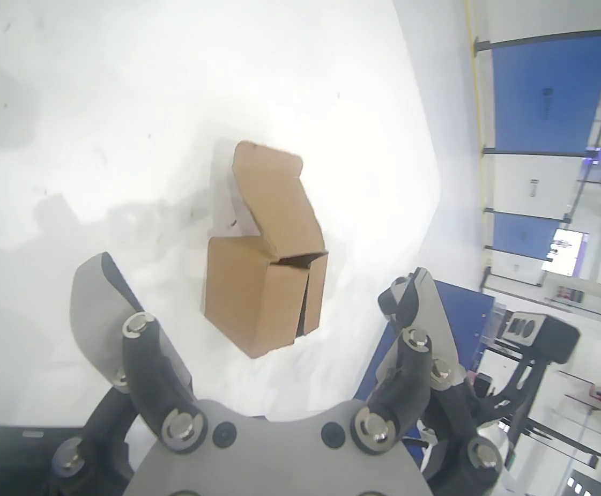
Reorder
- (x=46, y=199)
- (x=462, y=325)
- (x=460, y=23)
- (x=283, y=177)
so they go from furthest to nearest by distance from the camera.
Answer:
(x=460, y=23) → (x=462, y=325) → (x=283, y=177) → (x=46, y=199)

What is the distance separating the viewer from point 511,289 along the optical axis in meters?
5.106

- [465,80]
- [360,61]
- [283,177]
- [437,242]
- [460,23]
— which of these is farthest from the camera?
[437,242]

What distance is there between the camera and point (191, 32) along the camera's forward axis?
182 mm

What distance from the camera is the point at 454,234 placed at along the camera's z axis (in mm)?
3408

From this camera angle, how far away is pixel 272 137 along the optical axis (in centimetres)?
25.8

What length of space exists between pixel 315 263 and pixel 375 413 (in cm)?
15.8

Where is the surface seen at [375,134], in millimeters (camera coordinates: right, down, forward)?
(113, -171, 395)

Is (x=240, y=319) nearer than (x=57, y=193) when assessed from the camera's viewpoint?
No

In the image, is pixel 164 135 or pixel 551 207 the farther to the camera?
pixel 551 207

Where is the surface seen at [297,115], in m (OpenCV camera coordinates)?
(-0.003, -0.142, 0.276)

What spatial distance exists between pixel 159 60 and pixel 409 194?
19.15 inches

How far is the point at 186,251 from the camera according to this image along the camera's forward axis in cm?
21.8

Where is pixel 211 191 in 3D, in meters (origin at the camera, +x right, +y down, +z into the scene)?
(-0.079, -0.051, 0.224)

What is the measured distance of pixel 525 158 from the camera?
3054 millimetres

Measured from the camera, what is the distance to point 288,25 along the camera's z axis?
0.792 feet

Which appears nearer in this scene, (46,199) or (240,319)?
(46,199)

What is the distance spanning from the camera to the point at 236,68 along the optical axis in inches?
8.46

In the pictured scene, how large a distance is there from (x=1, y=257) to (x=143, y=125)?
0.400 feet

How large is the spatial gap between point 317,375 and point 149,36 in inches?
18.91

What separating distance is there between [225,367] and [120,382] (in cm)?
23.7

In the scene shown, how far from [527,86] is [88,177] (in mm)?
3522

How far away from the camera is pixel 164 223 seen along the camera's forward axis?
0.200 metres
